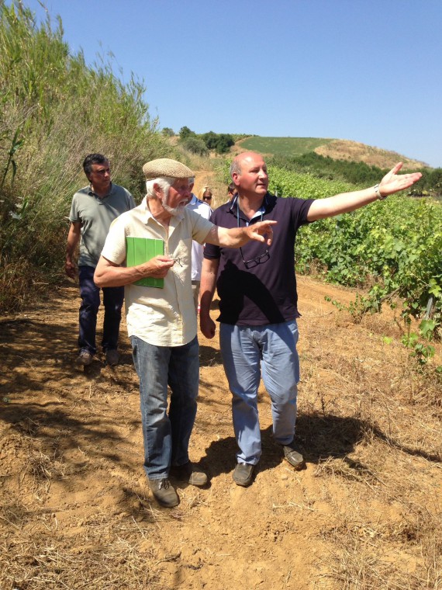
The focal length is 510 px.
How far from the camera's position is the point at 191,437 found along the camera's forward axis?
3.74 m

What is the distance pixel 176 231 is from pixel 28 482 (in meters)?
1.72

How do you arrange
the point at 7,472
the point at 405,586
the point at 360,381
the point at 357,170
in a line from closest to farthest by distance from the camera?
the point at 405,586
the point at 7,472
the point at 360,381
the point at 357,170

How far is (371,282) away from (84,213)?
21.7 feet

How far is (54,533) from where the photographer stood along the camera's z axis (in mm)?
2672

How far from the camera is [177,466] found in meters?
3.22

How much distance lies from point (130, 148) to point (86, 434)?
1122 centimetres

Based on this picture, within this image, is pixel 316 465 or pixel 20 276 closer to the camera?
pixel 316 465

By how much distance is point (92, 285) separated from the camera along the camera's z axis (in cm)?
439

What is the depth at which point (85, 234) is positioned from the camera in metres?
4.40

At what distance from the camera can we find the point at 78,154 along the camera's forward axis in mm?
8953

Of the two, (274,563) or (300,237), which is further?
(300,237)

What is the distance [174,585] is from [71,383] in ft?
6.91

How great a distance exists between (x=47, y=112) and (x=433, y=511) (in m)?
8.35

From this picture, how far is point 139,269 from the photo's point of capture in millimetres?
2615

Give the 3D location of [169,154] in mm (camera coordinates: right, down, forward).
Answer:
(-2133, -5789, 21000)

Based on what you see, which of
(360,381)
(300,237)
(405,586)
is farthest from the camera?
(300,237)

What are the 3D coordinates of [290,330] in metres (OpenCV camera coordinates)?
(0.42, 0.21, 3.06)

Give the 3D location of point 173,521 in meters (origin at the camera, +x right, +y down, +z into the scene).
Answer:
(-0.27, 1.29, 2.90)

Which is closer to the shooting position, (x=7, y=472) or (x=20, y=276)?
(x=7, y=472)

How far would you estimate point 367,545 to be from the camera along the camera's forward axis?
280 centimetres

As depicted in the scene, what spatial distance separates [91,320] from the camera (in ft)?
14.6

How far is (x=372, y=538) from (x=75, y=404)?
2.30 metres
